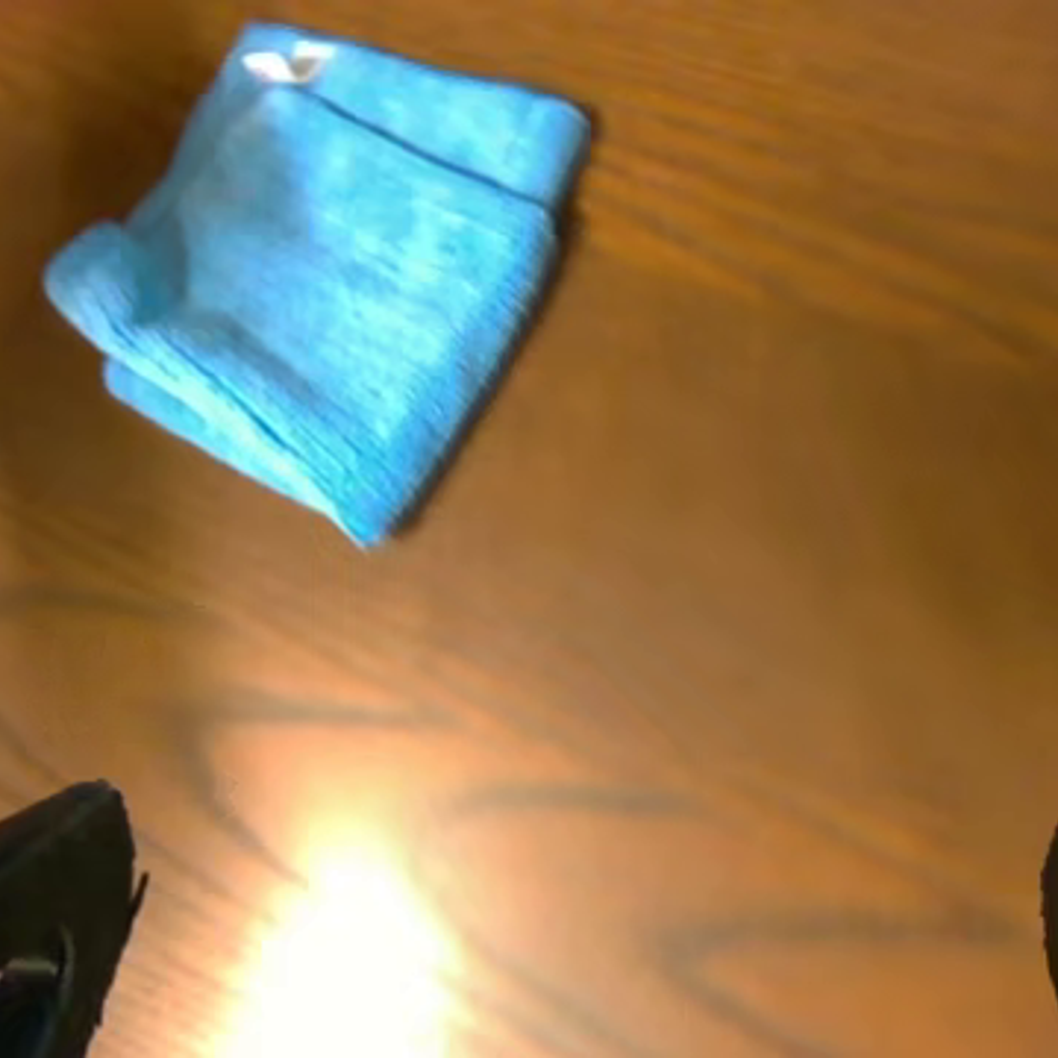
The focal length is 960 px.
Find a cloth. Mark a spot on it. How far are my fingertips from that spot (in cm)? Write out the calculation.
Where the fingertips would meet: at (579, 874), depth: about 9.5 cm
Cloth: at (301, 304), depth: about 36.0 cm
Forward = object depth - fingertip depth = 36.0 - 9.5 = 26.5 cm
Right of the fingertips: about -10.6 cm
Down from the fingertips: about -11.8 cm
Straight-line distance = sqrt(forward^2 + right^2 + down^2) = sqrt(26.5^2 + (-10.6)^2 + (-11.8)^2) = 30.9 cm
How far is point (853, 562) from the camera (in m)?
0.327
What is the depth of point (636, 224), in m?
0.365
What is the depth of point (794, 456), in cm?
33.7
